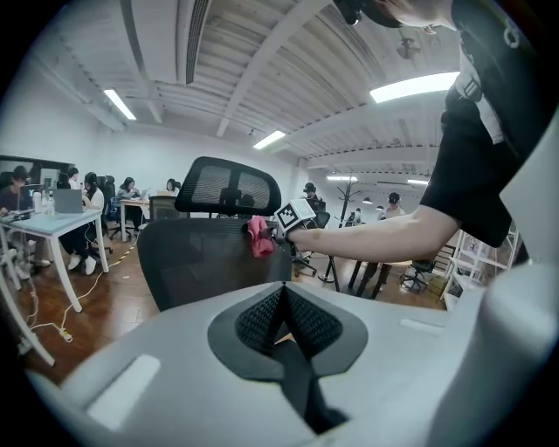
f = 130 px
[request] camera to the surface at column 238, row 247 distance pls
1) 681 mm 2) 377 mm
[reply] 2) 377 mm
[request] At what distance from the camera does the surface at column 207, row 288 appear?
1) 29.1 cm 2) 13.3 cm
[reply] 1) 29.1 cm
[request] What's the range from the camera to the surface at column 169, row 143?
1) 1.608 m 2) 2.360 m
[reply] 2) 2.360 m
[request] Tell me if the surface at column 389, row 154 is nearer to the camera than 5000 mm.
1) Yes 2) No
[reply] 1) Yes
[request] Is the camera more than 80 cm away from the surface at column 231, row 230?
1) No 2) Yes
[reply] 1) No
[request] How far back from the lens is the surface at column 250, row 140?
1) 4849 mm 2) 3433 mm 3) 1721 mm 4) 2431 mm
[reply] 2) 3433 mm
